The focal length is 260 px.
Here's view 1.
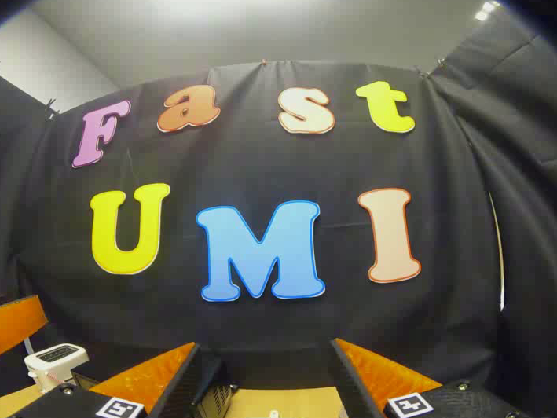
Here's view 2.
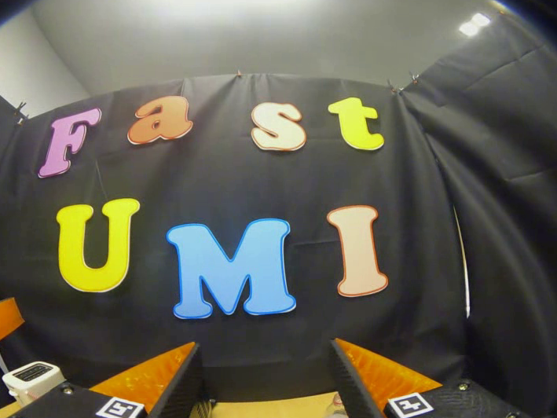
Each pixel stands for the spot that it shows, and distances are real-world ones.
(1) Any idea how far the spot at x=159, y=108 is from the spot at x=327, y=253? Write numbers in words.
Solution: Seventy-five centimetres.
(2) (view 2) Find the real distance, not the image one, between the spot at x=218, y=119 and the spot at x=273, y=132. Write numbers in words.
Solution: Eighteen centimetres.
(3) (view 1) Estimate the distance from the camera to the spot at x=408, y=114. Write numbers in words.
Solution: Sixty-seven centimetres.
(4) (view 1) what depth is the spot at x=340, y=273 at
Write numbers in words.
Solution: Fifty-nine centimetres.
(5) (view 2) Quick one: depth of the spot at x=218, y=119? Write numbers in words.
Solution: Seventy-two centimetres.
